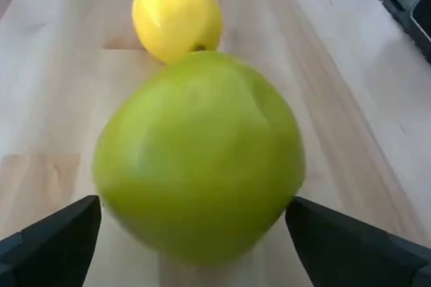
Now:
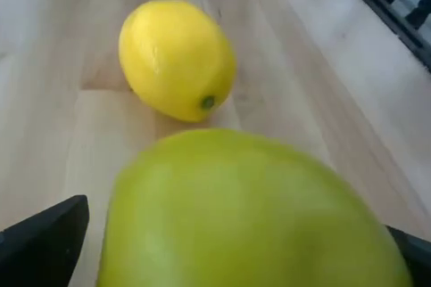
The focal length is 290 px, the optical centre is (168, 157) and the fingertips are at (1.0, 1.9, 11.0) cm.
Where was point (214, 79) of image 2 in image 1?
[203, 31]
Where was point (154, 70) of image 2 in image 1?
[157, 25]
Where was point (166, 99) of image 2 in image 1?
[166, 48]
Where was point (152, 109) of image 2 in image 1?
[158, 62]
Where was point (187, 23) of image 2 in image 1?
out of view
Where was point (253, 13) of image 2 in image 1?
out of view
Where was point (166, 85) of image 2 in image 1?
[166, 36]
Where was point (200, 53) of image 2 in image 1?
[192, 10]
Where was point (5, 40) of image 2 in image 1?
[41, 13]
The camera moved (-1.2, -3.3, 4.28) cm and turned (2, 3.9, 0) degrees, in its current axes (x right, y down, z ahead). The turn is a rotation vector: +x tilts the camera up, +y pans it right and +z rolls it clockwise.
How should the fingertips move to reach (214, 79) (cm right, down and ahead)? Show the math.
In image 1: (203, 31)
Lens distortion: small
Corrected for the turn = (203, 31) rotated by (-2, -3.9, 0) degrees = (183, 44)
Parallax in y = 44 - 79 = -35 px
Pixels from centre = 44 - 157 = -113 px
Depth = (focal length * move down - pixels from centre * move ahead) / parallax = (290 * (-3.3) - (-113) * 4.28) / (-35) = (-957 - (-483.64)) / (-35) = -473.36 / (-35) = 13.5 cm
Right of the camera = (x - centre x) * depth / focal length = (214 - 168) * 13.5 / 290 = 2.1 cm
Down from the camera = (y - centre y) * depth / focal length = (79 - 157) * 13.5 / 290 = -3.6 cm
Offset = (right, down, depth) - fingertips = (2.1, -3.6, 13.5) - (1.0, 1.9, 11.0) = (1.1, -5.5, 2.5) cm
Between the fingers? no
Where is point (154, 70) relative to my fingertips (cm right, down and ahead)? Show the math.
In image 1: (157, 25)
Lens distortion: small
Corrected for the turn = (157, 25) rotated by (-2, -3.9, 0) degrees = (137, 36)
Parallax in y = 36 - 70 = -34 px
Pixels from centre = 36 - 157 = -121 px
Depth = (focal length * move down - pixels from centre * move ahead) / parallax = (290 * (-3.3) - (-121) * 4.28) / (-34) = (-957 - (-517.88)) / (-34) = -439.12 / (-34) = 12.9 cm
Right of the camera = (x - centre x) * depth / focal length = (154 - 168) * 12.9 / 290 = -0.6 cm
Down from the camera = (y - centre y) * depth / focal length = (70 - 157) * 12.9 / 290 = -3.9 cm
Offset = (right, down, depth) - fingertips = (-0.6, -3.9, 12.9) - (1.0, 1.9, 11.0) = (-1.6, -5.8, 1.9) cm
Between the fingers? no
